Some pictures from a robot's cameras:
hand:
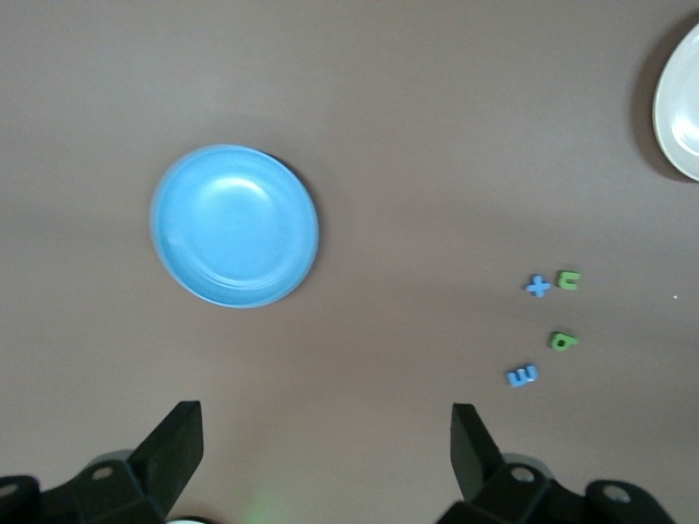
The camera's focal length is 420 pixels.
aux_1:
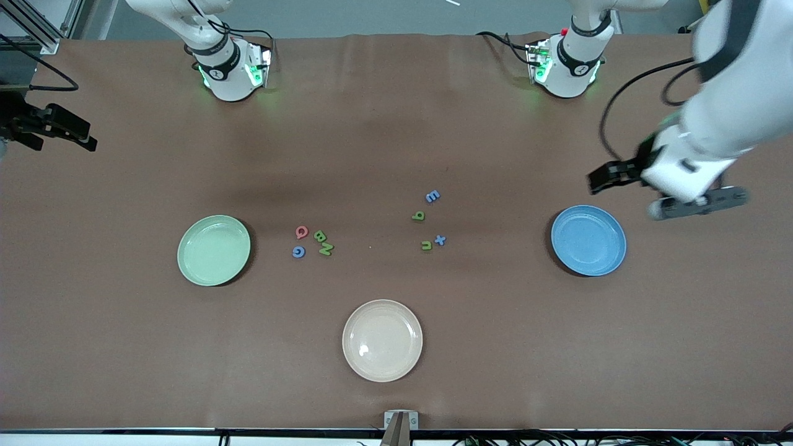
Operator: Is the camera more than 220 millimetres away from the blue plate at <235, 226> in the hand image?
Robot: Yes
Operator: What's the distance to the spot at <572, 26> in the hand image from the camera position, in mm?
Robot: About 479 millimetres.
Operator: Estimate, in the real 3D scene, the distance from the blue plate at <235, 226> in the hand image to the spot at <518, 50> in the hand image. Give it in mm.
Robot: approx 396 millimetres
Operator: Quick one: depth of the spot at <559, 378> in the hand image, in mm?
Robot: I'd say 595 millimetres.
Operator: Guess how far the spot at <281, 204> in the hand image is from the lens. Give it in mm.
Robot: The spot at <281, 204> in the hand image sits about 525 millimetres away.
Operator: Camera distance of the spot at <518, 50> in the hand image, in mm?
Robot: It's 485 millimetres away.
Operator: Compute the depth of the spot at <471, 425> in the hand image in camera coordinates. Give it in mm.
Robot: Approximately 131 millimetres.
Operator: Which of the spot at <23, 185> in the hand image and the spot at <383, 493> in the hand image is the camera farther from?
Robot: It's the spot at <383, 493> in the hand image.
